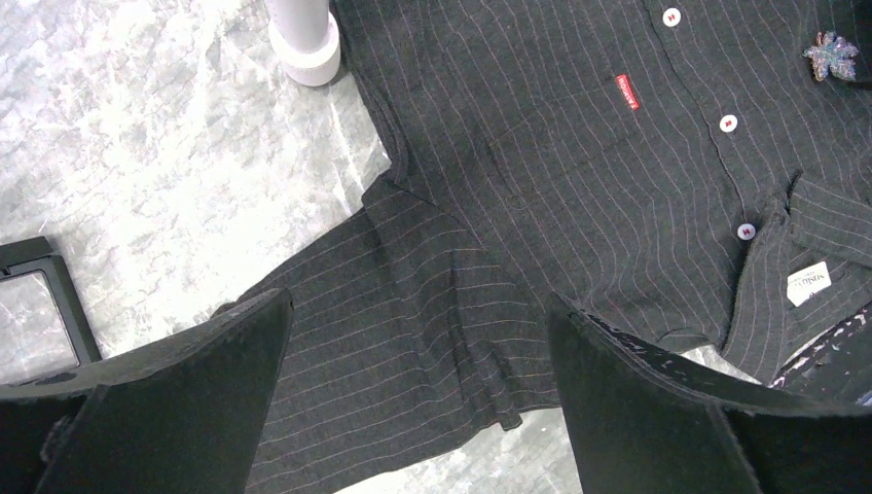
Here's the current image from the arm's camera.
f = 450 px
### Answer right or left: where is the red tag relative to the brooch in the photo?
left

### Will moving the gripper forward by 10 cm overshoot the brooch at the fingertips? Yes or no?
no

